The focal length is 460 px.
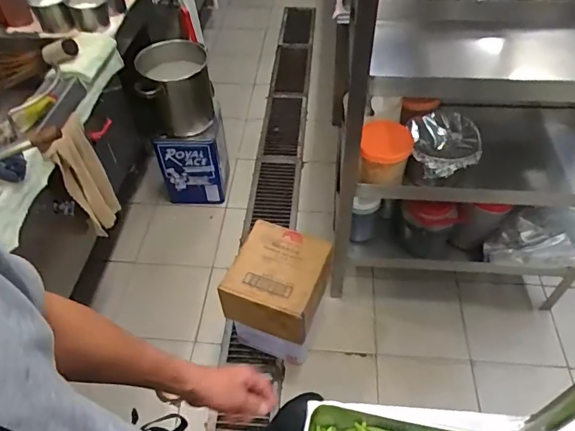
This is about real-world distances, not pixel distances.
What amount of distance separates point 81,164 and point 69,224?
0.299m

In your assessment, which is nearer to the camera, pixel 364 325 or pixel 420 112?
pixel 420 112

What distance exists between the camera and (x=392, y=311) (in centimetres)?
161.5

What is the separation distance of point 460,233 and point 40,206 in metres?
1.192

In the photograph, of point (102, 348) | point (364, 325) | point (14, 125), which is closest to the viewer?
point (102, 348)

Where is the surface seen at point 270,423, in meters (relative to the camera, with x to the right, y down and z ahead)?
(-0.052, 0.623, 1.381)

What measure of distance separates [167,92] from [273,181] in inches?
24.08

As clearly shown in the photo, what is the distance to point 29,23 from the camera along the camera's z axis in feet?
4.213

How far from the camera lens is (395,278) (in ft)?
5.478

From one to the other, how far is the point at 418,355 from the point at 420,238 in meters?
0.381

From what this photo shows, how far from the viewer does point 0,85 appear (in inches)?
48.86

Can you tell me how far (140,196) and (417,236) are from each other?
3.881ft

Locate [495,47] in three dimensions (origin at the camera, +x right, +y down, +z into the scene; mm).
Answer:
(575, -465, 1272)

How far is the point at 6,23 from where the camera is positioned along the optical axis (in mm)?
1294

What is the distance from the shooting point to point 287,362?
1523mm

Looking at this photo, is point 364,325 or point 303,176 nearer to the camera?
point 364,325

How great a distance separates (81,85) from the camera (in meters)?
1.166

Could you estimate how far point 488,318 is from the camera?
167.1 cm

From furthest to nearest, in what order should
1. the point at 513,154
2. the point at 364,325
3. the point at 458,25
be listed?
the point at 364,325
the point at 513,154
the point at 458,25

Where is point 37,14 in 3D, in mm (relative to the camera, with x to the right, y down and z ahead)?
(-686, -550, 1263)

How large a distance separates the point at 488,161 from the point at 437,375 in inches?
26.96

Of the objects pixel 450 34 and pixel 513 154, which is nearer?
pixel 450 34

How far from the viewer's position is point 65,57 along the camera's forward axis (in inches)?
45.07
